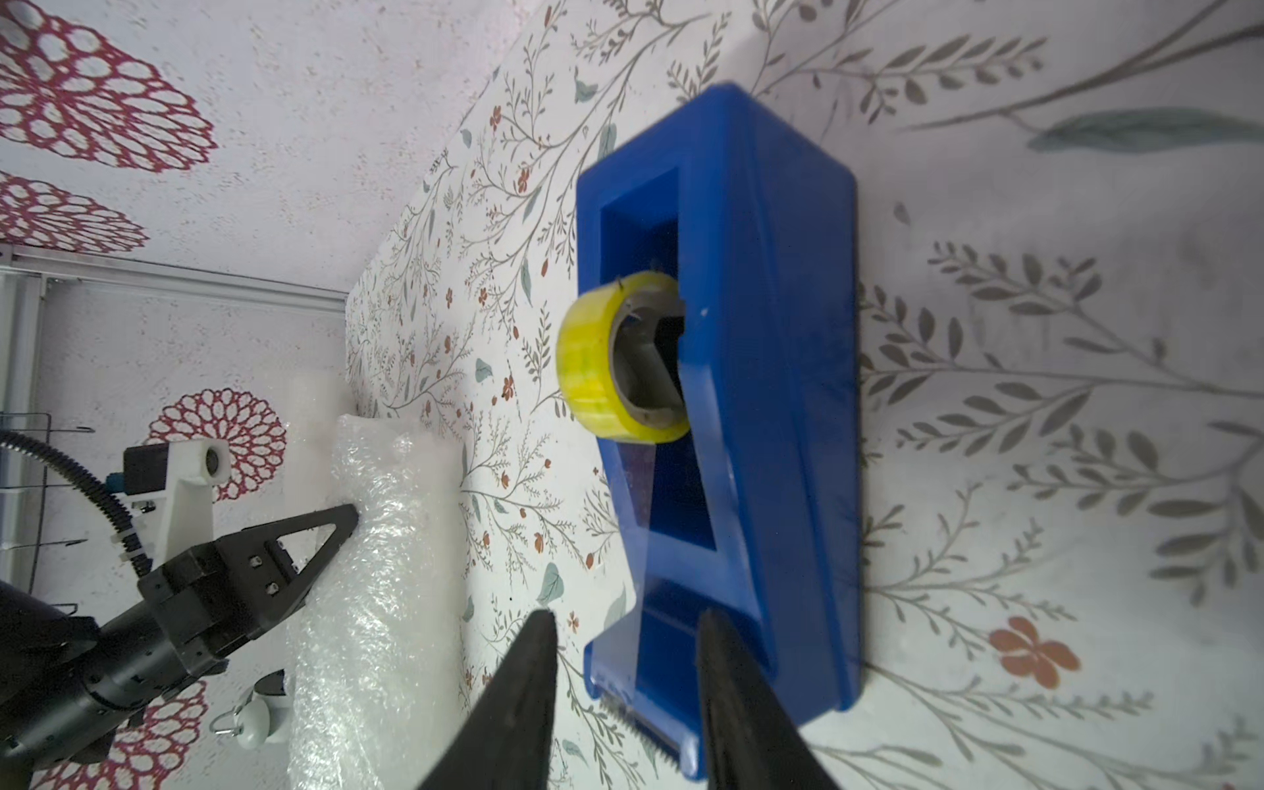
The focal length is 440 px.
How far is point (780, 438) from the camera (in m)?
0.107
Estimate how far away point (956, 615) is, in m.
0.116
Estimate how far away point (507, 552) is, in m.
0.306
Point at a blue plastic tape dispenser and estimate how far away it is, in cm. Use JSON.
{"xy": [772, 343], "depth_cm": 10.4}
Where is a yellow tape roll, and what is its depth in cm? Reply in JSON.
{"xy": [588, 356], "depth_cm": 10.5}
